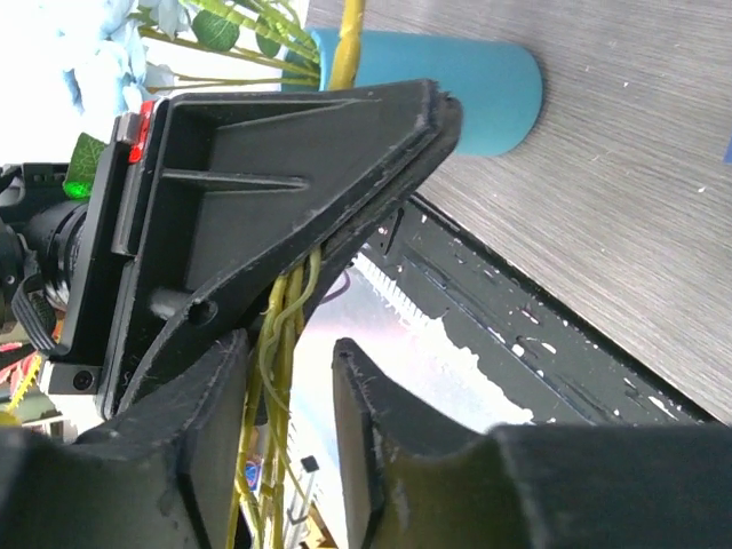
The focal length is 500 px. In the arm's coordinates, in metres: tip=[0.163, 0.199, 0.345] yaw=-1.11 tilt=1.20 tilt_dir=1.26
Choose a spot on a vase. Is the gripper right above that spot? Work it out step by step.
Vase: at (486, 71)
Where the gripper would land: (289, 332)
Offset right in the picture: about -0.163 m, after correcting for the viewing angle (in raw pixels, the point is right of the landing spot)
Offset up in the picture: about 0.137 m
Picture right, in the arm's axes = (cos(yaw), sin(yaw)) = (cos(-1.11), sin(-1.11)) = (0.445, -0.896)
Picture up, in the arm's axes = (-sin(yaw), cos(yaw)) = (0.896, 0.445)
Move = offset right * picture right + offset up * picture up = -0.163 * (0.445, -0.896) + 0.137 * (0.896, 0.445) = (0.050, 0.207) m
New position = tip + move = (0.163, 0.199) + (0.050, 0.207) = (0.213, 0.406) m
Distance to move = sqrt(0.050^2 + 0.207^2) = 0.213 m
Lined up (within 0.02 m)? 0.213 >= 0.02, so no
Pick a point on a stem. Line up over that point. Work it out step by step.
Stem: at (251, 56)
Where the gripper would land: (289, 332)
Offset right in the picture: about -0.211 m
Offset up in the picture: about 0.136 m
Picture right, in the arm's axes = (cos(yaw), sin(yaw)) = (cos(-1.11), sin(-1.11)) = (0.445, -0.896)
Picture up, in the arm's axes = (-sin(yaw), cos(yaw)) = (0.896, 0.445)
Move = offset right * picture right + offset up * picture up = -0.211 * (0.445, -0.896) + 0.136 * (0.896, 0.445) = (0.028, 0.250) m
New position = tip + move = (0.163, 0.199) + (0.028, 0.250) = (0.191, 0.449) m
Distance to move = sqrt(0.028^2 + 0.250^2) = 0.252 m
Lined up before the move (within 0.02 m)? 0.252 >= 0.02, so no
